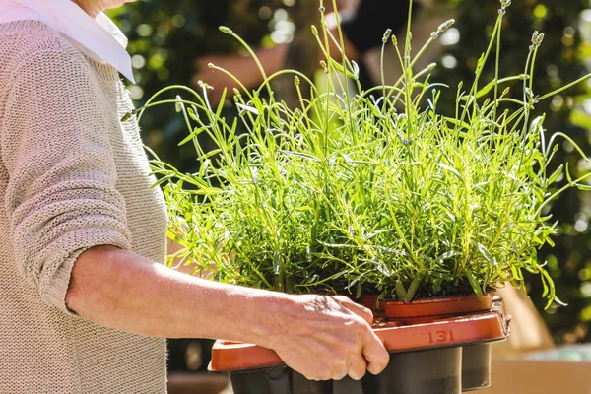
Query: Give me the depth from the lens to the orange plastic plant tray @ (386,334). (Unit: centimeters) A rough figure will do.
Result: 134 centimeters.
